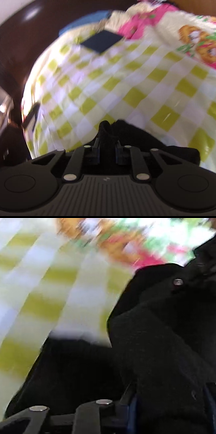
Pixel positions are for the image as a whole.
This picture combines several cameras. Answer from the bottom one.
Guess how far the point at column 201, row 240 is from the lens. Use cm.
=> 106.6 cm
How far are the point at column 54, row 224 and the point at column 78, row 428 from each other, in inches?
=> 31.8 in
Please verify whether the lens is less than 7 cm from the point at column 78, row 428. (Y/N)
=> N
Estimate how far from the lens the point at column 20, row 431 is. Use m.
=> 0.091 m
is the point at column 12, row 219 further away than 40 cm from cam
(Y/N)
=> Y
